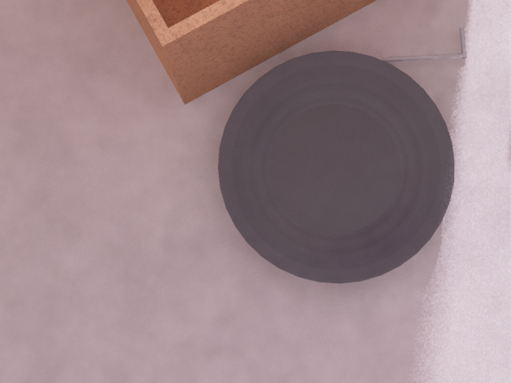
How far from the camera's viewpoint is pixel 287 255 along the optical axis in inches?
30.62

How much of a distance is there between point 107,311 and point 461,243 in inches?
12.14

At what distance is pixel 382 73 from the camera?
0.798m

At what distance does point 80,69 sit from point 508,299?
42.3 cm

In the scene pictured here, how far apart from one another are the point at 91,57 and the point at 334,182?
0.797ft

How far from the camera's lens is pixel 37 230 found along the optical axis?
80.2cm

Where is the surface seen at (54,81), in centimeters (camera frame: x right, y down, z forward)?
(-17.8, -9.7, 82.1)

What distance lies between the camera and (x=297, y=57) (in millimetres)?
798

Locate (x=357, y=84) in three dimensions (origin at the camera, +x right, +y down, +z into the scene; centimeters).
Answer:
(8.8, -9.3, 80.4)

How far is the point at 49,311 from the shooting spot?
79.1 centimetres

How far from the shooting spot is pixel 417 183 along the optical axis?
792mm

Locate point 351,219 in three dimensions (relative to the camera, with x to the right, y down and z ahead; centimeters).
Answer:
(8.3, 2.4, 79.5)

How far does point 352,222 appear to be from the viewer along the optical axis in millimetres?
794

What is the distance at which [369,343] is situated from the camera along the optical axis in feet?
2.568

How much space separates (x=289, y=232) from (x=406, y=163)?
0.387 ft

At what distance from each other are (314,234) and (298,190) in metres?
0.041

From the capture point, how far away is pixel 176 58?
68.8 cm

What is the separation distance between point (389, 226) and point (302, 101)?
0.432 feet
